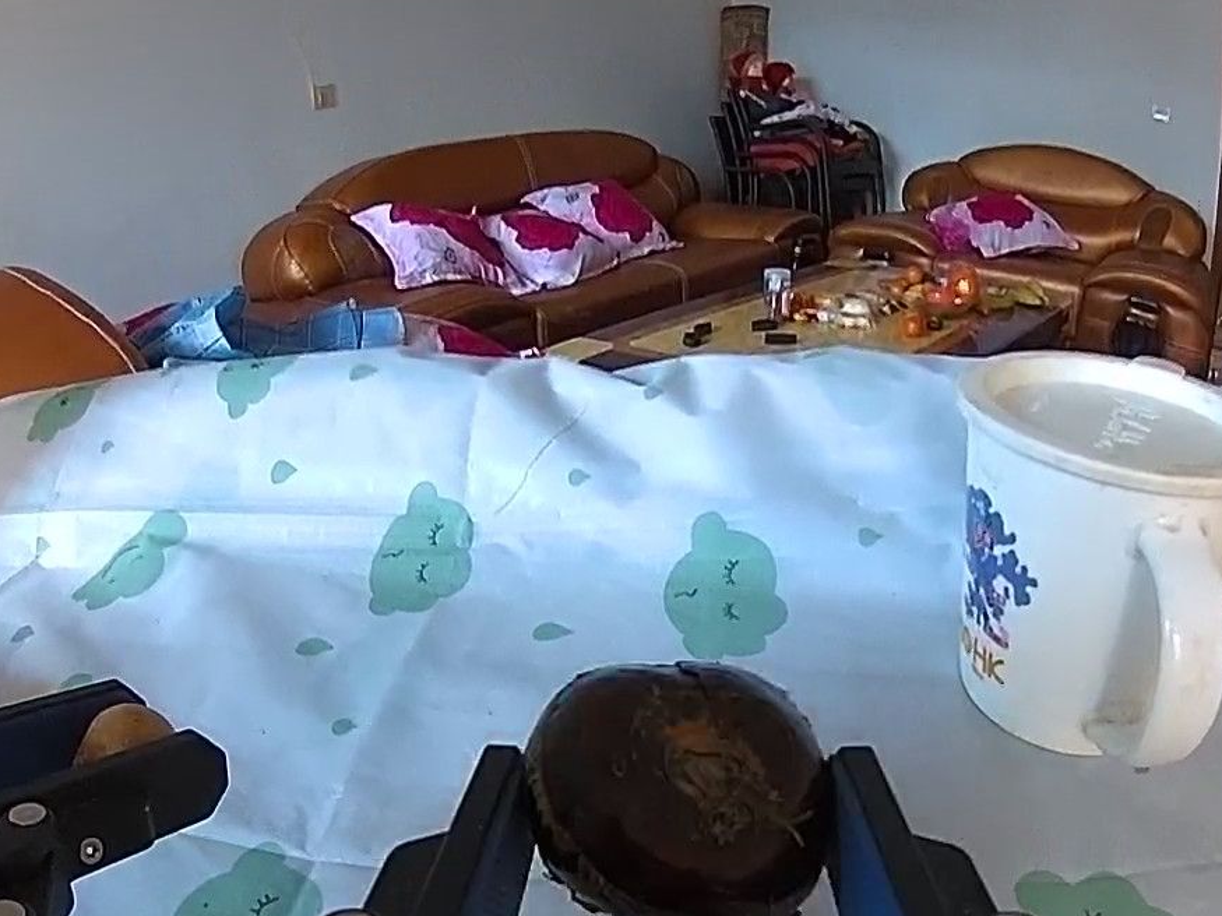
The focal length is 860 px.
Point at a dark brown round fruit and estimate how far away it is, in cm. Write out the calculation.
Pixel: (680, 793)
Opposite edges: (536, 810), (828, 796)
Size in the image = √((828 - 536)² + (810 - 796)²) = 292 px
Real size ≈ 3.7 cm
Distance = focal length × real size / size in the image = 860 × 3.7 / 292 = 10.9 cm
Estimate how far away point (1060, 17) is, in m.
3.126
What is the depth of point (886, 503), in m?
0.316
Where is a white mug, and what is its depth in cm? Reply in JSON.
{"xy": [1116, 485], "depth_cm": 18.1}
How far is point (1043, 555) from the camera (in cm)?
20.4
